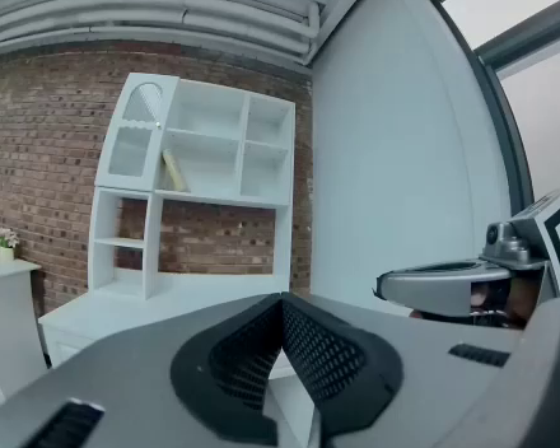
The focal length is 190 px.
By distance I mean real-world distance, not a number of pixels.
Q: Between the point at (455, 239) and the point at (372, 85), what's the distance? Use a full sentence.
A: Between the point at (455, 239) and the point at (372, 85), the distance is 35.7 inches.
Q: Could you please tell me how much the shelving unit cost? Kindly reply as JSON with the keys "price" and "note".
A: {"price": null, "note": "The price of the shelving unit can't be told from the photo."}
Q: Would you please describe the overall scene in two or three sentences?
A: The photo shows an indoor space with a white desk and hutch, mostly empty, standing in front of a wall. Pale pipes run along the top of the view, and a flowering plant sits on a white surface at the left edge. Parts of a grey and black gripper fill the foreground.
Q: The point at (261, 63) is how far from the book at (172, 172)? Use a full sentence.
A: The distance of the book at (172, 172) from the point at (261, 63) is about 50.5 inches.
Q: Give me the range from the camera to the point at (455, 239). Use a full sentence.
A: In this image, the depth of the point at (455, 239) is roughly 21.4 inches.
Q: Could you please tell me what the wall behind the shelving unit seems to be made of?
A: It seems to be made of brick.
